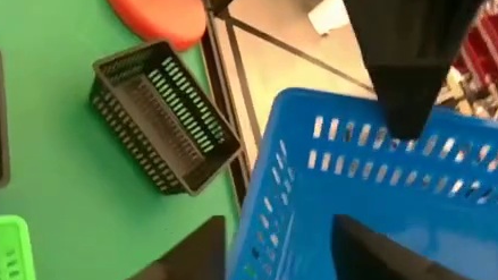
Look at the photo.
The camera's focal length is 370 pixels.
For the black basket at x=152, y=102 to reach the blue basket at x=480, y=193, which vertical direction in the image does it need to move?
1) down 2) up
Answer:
1
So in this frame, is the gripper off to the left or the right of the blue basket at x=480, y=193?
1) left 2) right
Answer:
1
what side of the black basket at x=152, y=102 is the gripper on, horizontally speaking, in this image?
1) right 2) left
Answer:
1
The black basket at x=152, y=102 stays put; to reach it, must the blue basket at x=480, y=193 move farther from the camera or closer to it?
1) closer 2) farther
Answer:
2
